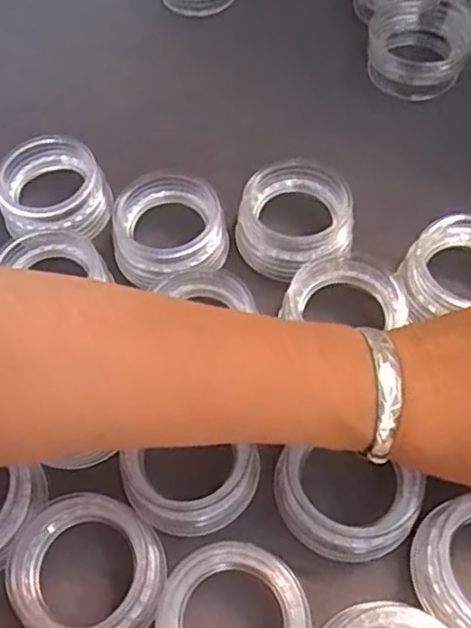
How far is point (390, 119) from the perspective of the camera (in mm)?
446

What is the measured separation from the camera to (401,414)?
0.826 feet

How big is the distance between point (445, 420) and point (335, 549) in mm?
90

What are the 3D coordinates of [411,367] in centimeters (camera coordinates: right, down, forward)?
(7.0, 2.1, 25.9)

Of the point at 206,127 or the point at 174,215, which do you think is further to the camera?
the point at 206,127

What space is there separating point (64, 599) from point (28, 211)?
0.699 feet

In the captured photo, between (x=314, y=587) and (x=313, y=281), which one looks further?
(x=313, y=281)

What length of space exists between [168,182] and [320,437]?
18.7 centimetres

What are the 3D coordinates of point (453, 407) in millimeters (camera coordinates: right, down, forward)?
(84, 36, 254)

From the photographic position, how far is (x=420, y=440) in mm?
255

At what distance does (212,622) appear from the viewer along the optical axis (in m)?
0.284

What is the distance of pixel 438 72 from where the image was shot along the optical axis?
43.8 centimetres

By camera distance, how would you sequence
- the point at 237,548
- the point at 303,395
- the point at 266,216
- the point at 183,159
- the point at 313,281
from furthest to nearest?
the point at 183,159 > the point at 266,216 > the point at 313,281 > the point at 237,548 > the point at 303,395

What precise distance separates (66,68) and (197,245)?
628 mm

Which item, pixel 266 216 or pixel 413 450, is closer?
pixel 413 450

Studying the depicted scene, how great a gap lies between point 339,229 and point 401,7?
208mm

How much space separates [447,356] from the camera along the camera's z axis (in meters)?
0.263

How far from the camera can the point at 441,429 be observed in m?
0.255

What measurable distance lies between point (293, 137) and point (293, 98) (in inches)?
1.55

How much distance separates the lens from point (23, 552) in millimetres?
282

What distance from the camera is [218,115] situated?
461mm

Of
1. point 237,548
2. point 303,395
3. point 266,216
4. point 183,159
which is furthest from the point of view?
point 183,159

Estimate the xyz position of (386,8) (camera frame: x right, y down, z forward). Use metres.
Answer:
(0.105, -0.213, 0.457)
